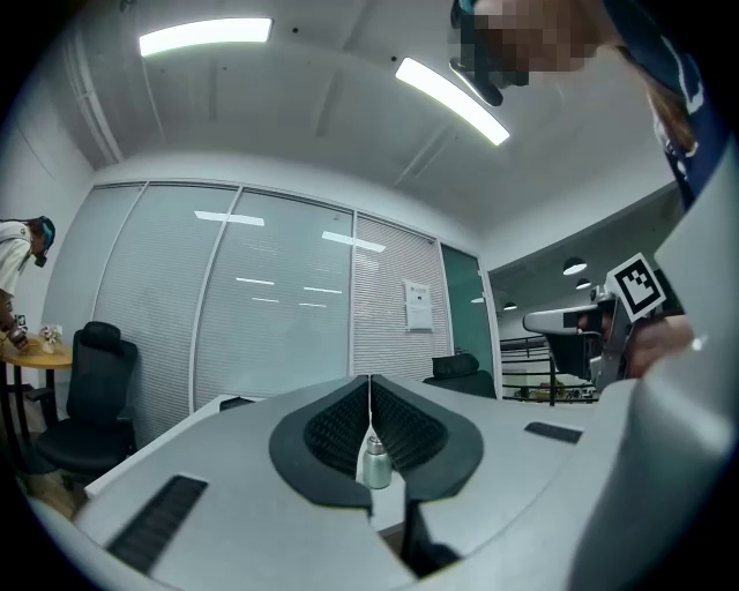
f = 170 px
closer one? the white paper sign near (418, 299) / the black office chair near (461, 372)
the black office chair
